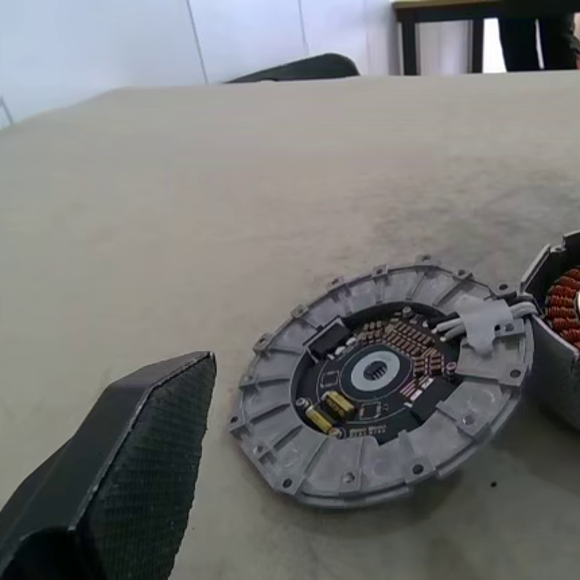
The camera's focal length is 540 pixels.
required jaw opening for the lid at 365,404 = 9.7 cm.
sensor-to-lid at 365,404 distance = 15.8 cm.
